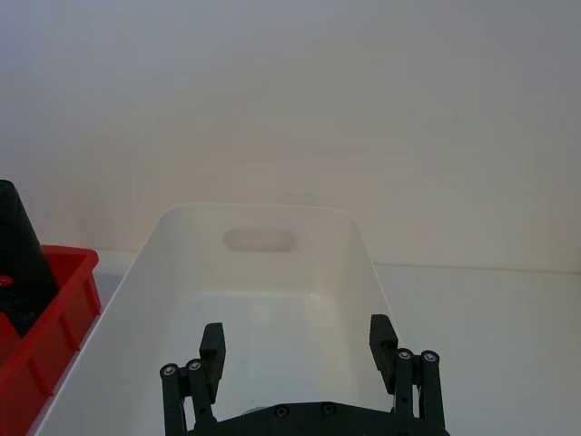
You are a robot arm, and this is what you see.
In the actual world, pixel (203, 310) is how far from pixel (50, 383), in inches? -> 5.9 in
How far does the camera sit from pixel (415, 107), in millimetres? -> 386 mm
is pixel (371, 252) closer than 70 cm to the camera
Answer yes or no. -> yes
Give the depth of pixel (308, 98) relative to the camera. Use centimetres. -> 38.2 cm
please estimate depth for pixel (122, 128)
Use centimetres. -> 40.2 cm
